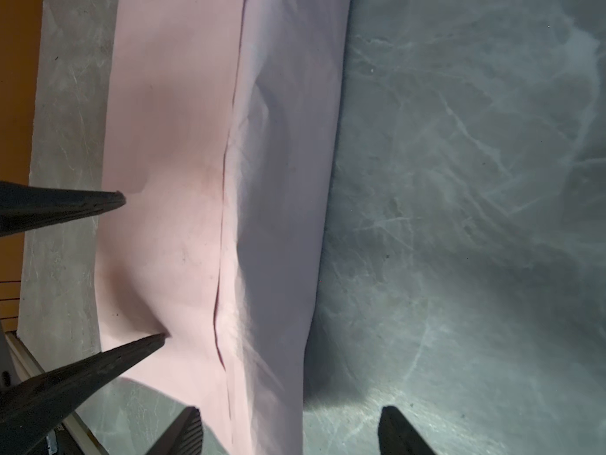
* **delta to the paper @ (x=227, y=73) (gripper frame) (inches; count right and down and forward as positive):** (-1.0, -3.8, +3.4)
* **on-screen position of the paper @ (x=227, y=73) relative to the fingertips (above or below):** above
